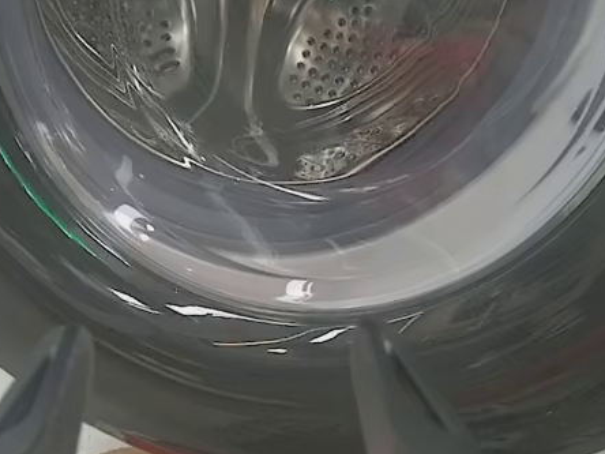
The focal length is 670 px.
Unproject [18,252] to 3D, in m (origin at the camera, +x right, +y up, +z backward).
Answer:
(-0.168, -0.016, -0.378)

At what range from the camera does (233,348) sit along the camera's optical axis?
16.28 inches

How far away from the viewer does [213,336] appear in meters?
0.41

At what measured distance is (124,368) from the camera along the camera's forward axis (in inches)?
15.74

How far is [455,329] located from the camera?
0.40 m

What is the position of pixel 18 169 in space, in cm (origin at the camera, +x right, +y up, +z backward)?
(-16.2, 3.3, -36.5)

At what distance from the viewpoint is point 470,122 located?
0.42 metres

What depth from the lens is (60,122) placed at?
1.250 ft

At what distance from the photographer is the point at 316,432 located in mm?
399

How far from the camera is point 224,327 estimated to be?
411 mm

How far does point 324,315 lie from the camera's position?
41.4 cm

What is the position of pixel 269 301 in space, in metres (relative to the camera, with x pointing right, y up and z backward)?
(-0.021, -0.046, -0.410)
